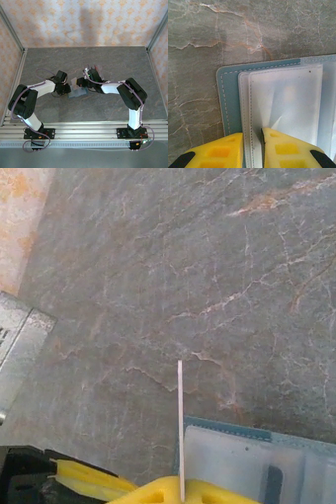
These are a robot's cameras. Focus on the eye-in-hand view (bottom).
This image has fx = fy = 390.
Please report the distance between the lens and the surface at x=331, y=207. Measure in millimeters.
It's 162 millimeters away.
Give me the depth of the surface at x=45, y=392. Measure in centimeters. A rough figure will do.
Its depth is about 36 centimeters.
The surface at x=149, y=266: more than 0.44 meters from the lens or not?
nope
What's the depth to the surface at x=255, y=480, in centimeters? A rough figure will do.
I'd estimate 16 centimeters.
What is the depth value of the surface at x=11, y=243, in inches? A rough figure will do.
Somewhere near 22 inches.
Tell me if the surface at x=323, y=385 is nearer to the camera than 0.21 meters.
yep
